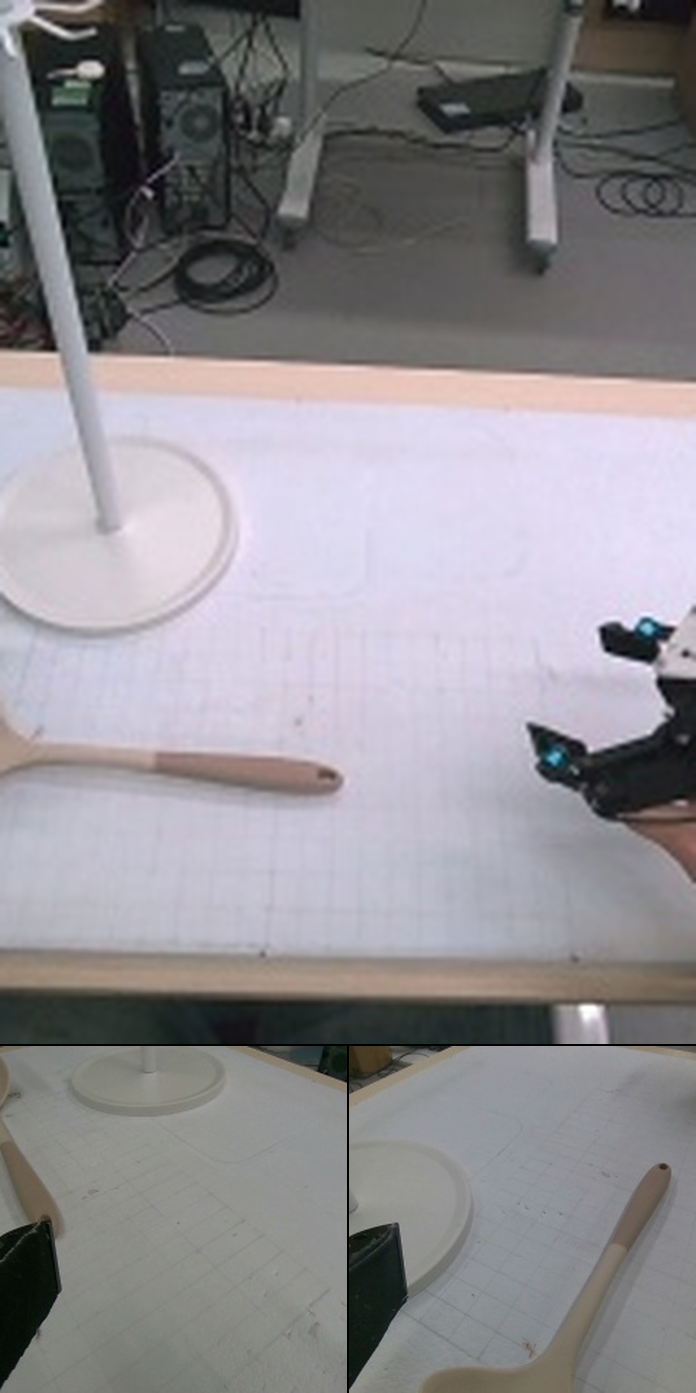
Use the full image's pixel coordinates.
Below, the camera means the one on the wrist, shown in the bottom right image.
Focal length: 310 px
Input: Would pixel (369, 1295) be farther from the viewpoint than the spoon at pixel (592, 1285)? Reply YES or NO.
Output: NO
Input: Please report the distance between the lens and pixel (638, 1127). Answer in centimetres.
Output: About 39.5 cm from the camera.
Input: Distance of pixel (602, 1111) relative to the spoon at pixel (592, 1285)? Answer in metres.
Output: Close to 0.291 m.
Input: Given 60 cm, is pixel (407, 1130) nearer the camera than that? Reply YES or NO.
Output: YES
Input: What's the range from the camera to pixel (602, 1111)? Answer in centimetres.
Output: 42.8 cm, roughly.
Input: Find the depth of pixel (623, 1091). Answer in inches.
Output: Roughly 18.8 in.
